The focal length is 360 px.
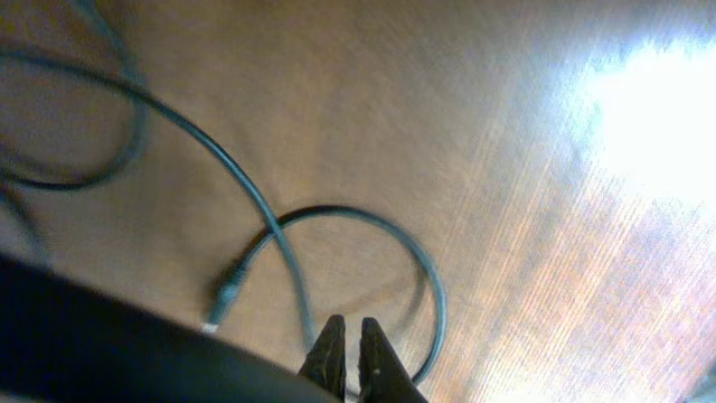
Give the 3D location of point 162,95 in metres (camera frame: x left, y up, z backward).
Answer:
(0.112, 0.061, -0.210)

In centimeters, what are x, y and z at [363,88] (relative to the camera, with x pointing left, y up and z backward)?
(-0.5, 6.1, -19.8)

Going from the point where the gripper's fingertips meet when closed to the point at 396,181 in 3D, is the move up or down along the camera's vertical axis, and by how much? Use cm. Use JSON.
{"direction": "up", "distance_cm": 4.6}

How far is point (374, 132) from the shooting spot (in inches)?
8.09

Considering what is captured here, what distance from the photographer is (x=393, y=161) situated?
0.210 m

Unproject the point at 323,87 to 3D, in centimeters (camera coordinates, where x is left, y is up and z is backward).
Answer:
(1.7, 6.2, -20.0)

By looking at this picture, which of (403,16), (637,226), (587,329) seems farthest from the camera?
(587,329)

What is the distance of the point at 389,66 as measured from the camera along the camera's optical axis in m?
0.193

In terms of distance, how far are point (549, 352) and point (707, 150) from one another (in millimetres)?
151

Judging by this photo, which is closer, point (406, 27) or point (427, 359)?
point (406, 27)

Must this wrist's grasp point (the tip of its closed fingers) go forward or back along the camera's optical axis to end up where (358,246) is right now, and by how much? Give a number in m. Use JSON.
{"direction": "forward", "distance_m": 0.137}

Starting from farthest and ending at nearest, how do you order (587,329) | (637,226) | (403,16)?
(587,329) → (637,226) → (403,16)

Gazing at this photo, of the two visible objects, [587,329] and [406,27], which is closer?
[406,27]

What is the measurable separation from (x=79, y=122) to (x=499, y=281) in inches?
11.03

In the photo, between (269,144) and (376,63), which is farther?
(269,144)

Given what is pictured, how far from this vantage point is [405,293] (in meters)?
0.240

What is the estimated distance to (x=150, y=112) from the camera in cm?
21.5

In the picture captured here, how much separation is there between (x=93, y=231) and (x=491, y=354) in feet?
0.947

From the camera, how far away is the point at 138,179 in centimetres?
23.1

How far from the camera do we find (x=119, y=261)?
0.256m

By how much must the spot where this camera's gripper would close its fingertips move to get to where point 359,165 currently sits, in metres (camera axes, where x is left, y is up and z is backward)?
(-0.003, 0.056, -0.118)

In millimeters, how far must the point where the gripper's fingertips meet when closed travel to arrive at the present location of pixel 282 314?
175

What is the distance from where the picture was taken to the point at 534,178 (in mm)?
206

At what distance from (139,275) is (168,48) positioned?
0.158 meters

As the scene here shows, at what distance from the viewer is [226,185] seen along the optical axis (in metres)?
0.226

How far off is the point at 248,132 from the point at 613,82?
0.649 feet

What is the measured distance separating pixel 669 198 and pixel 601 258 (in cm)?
4.8
